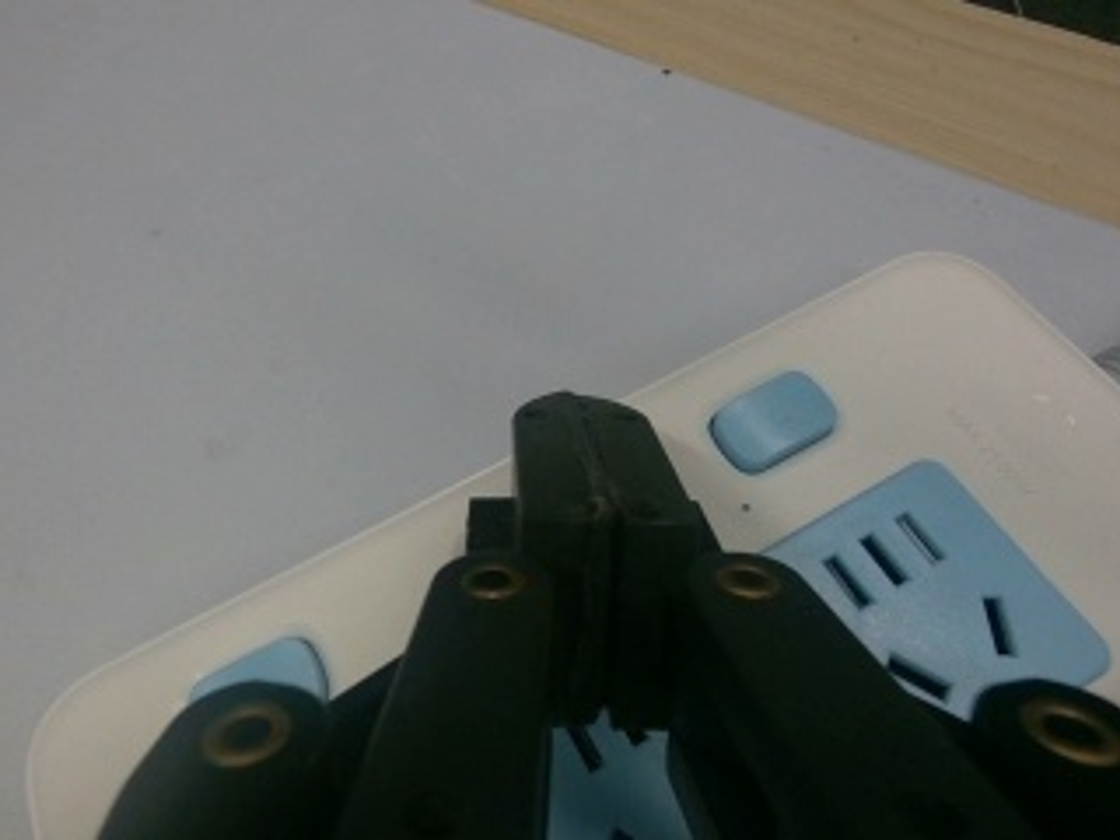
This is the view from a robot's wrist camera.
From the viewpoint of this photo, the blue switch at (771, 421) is 11.3 cm away.
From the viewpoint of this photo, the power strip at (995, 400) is 11.5 cm away.
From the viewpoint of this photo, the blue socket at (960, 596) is 10.2 cm away.
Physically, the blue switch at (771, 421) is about 1.9 cm in length.
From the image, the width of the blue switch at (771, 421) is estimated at 1.2 cm.
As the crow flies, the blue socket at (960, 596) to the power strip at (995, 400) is 3.3 cm.
